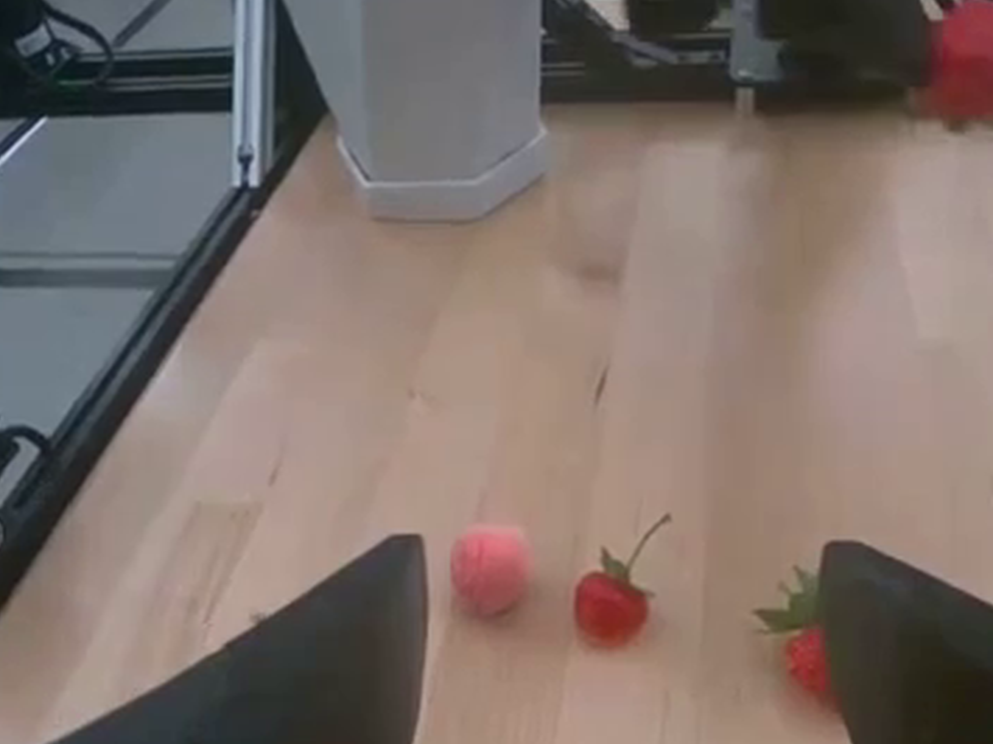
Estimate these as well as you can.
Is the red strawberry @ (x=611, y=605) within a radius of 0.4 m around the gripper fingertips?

Yes

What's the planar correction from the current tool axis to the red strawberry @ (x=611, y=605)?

Right 0.014 m, down 0.108 m

